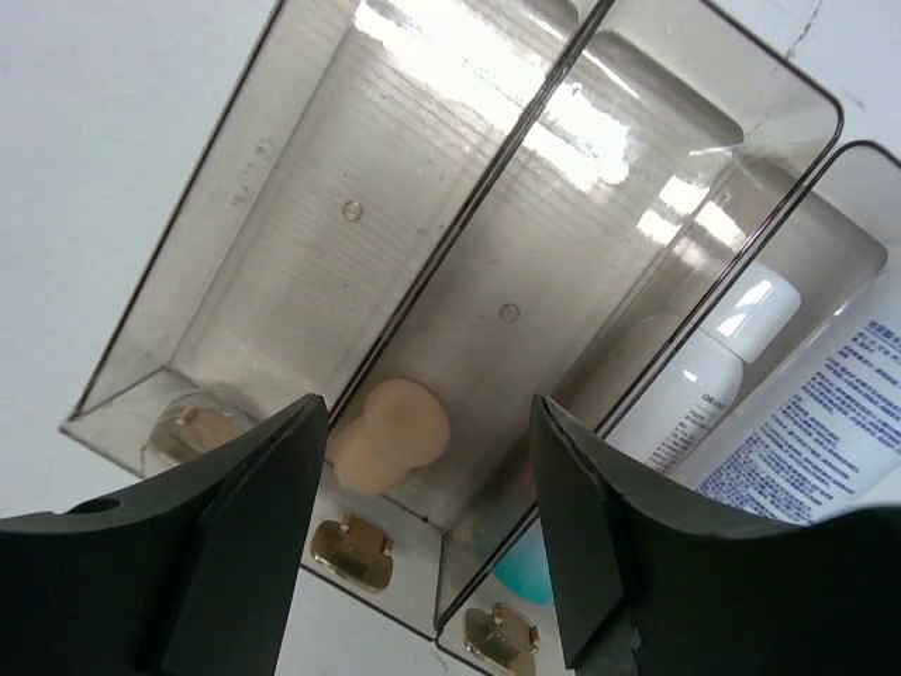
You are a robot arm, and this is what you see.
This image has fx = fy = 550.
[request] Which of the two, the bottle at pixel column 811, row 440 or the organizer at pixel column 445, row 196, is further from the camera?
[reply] organizer
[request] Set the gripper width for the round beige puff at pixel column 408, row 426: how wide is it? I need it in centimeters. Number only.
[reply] 3
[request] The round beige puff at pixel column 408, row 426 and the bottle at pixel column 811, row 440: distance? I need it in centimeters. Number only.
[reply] 14
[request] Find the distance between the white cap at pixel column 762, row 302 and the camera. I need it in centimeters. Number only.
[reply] 19
